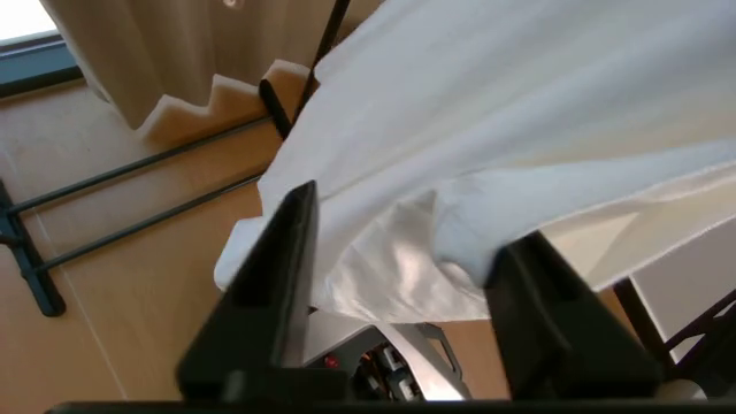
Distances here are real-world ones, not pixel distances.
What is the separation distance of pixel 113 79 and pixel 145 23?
0.174 meters

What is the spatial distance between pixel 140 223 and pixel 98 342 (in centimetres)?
32.8

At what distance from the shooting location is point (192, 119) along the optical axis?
46.15 inches

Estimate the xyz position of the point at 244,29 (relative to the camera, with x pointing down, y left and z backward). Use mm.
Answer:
(-484, 326, -1011)

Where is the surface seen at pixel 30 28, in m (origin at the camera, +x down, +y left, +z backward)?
(-0.468, 0.872, -0.970)

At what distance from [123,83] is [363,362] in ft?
3.082

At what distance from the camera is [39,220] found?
3.227 ft

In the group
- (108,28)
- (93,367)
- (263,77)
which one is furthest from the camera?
(263,77)

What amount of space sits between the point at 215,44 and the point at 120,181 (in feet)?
1.558

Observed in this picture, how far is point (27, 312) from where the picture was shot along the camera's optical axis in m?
0.944

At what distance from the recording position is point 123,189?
1.061 meters

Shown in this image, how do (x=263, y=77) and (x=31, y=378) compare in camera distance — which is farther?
(x=263, y=77)

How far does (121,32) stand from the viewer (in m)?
0.778

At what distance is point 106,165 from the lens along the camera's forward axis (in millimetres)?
1053

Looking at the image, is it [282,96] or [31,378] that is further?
[282,96]

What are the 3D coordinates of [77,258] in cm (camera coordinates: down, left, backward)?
(13.8, 77.4, -99.9)

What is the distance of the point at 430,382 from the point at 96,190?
105.2 cm

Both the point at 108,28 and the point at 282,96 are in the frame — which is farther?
the point at 282,96

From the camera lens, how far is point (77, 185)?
1.015m

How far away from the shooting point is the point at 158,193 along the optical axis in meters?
1.091

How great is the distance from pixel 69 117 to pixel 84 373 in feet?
2.279

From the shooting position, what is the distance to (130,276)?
3.386 ft

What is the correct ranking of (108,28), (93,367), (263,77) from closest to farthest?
(108,28)
(93,367)
(263,77)
